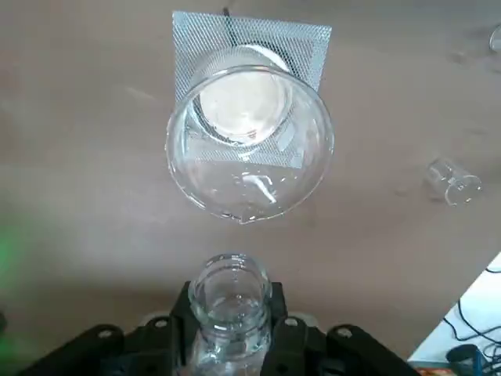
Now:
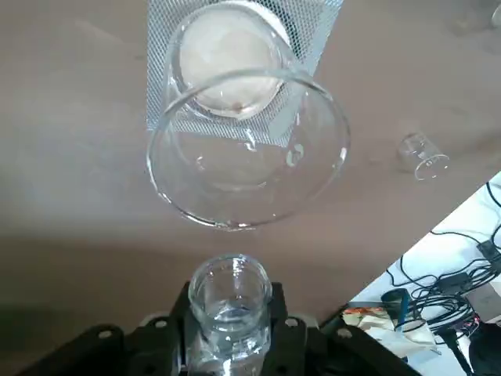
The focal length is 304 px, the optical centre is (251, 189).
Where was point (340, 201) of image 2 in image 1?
[374, 237]
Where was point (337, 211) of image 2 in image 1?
[373, 248]
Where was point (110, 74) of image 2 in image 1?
[150, 127]
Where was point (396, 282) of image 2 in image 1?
[460, 335]
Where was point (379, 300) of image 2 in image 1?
[444, 360]
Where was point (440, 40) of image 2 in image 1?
[442, 69]
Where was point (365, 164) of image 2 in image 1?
[393, 195]
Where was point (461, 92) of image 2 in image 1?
[477, 114]
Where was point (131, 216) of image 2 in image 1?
[169, 260]
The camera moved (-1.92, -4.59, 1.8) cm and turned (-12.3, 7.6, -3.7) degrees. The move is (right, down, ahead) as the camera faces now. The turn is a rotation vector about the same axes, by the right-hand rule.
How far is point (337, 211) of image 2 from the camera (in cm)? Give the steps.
Same point in image 1: (373, 248)
Lens distortion: small
Corrected for the turn = (373, 248) rotated by (12.3, -7.6, 3.7) degrees = (325, 187)
Shift in y = 187 - 211 = -24 px
Pixels from centre = 187 - 189 = -2 px
Depth = (focal length · move down - pixels from centre · move ahead) / shift = (304 · (-4.59) - (-2) · 1.8) / (-24) = (-1395.36 - (-3.6)) / (-24) = -1391.76 / (-24) = 58.0 cm
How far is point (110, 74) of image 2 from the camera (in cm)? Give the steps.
Same point in image 1: (150, 127)
Lens distortion: small
Corrected for the turn = (150, 127) rotated by (12.3, -7.6, 3.7) degrees = (100, 40)
Shift in y = 40 - 74 = -34 px
Pixels from centre = 40 - 189 = -149 px
Depth = (focal length · move down - pixels from centre · move ahead) / shift = (304 · (-4.59) - (-149) · 1.8) / (-34) = (-1395.36 - (-268.2)) / (-34) = -1127.16 / (-34) = 33.2 cm
